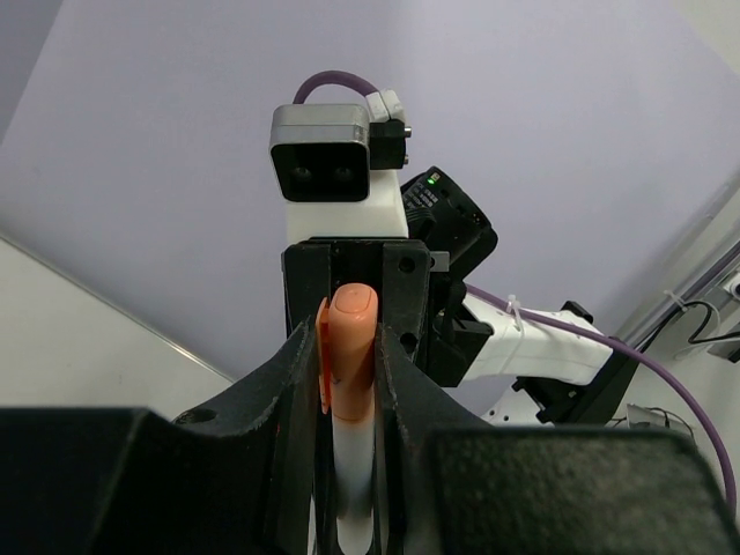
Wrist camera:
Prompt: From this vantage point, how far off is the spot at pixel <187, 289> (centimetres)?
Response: Roughly 77.0 cm.

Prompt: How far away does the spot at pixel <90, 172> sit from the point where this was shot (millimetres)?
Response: Roughly 712 mm.

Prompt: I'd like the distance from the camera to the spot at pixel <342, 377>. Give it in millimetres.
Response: Roughly 138 mm.

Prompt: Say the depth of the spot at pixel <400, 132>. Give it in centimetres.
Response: Roughly 20.0 cm.

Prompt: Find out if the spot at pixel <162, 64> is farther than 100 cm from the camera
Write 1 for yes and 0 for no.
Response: 0

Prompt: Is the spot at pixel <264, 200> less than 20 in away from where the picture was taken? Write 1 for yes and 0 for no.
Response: 0

